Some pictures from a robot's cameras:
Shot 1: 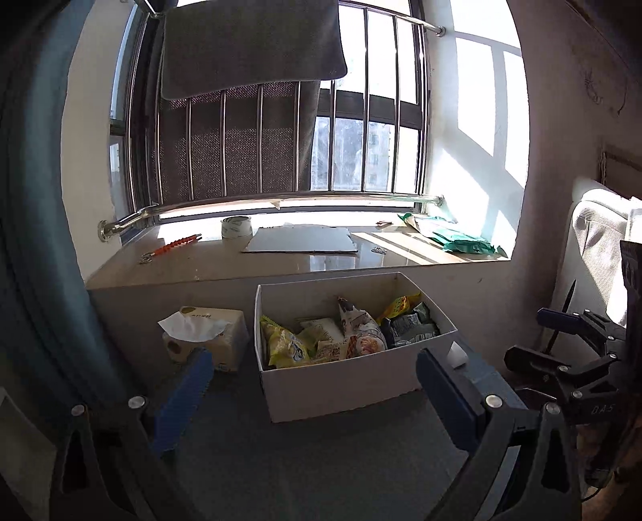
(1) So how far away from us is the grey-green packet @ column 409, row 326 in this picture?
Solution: 37 cm
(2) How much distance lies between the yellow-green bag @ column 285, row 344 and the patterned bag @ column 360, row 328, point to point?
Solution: 13 cm
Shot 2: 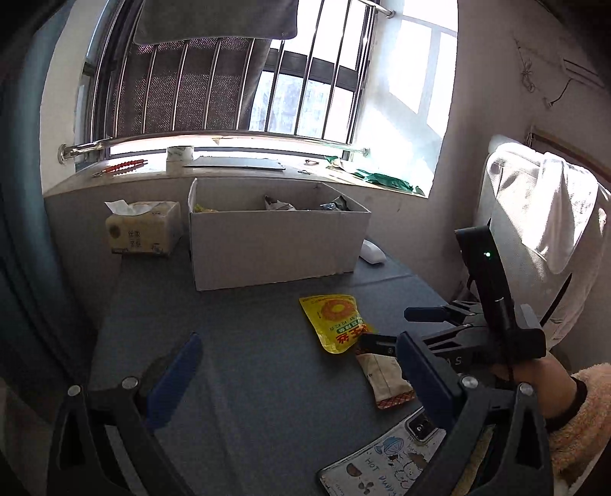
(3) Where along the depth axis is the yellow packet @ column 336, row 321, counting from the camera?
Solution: 29 cm
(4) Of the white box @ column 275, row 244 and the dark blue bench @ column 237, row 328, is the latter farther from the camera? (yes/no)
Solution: no
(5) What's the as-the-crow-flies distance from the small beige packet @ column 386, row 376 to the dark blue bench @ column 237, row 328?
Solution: 18 cm
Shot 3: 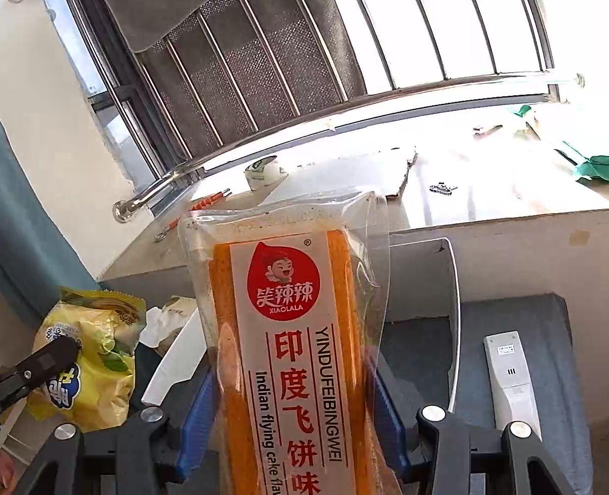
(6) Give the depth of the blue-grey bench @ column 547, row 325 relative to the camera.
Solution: 28 cm
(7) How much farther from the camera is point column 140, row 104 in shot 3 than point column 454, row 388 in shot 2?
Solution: 78 cm
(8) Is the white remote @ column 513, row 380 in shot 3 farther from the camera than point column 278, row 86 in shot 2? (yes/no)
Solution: no
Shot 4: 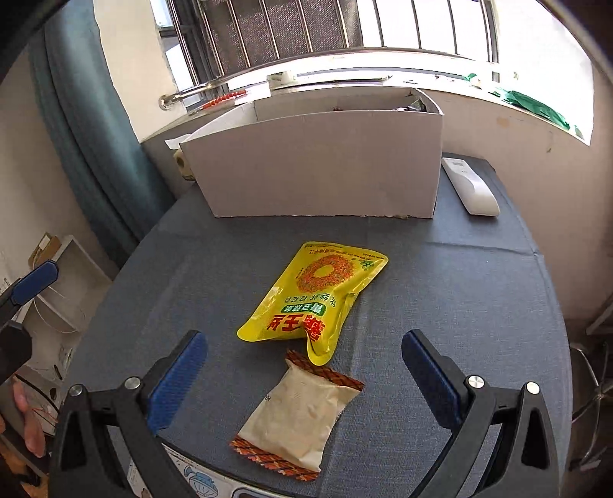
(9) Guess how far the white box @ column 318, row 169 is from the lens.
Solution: 22 cm
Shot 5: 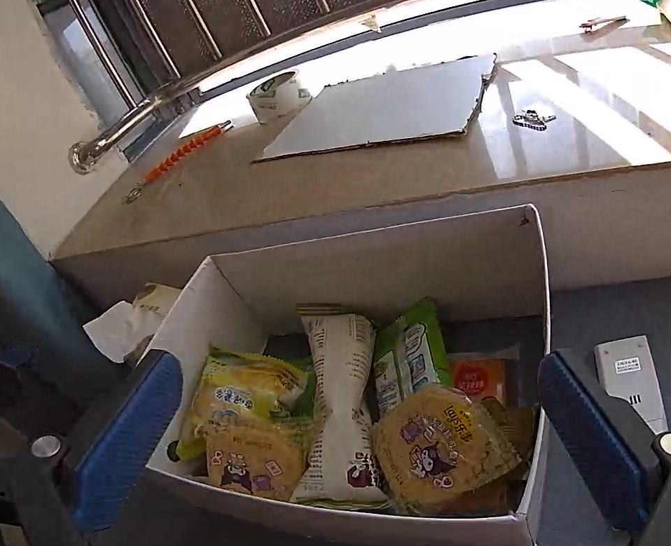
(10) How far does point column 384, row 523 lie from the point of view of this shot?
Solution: 18 cm
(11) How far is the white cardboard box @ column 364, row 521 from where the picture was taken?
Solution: 18 cm
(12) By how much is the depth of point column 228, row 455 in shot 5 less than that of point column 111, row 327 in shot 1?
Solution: 13 cm
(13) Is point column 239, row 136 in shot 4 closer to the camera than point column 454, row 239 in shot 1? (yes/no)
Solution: yes
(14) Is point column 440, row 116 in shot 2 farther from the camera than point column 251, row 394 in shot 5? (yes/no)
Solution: yes
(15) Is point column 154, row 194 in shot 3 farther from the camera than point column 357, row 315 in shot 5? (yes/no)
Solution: yes
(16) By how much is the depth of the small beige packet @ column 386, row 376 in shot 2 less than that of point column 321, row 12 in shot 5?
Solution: 43 cm
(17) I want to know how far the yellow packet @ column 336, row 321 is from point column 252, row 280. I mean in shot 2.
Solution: 14 cm
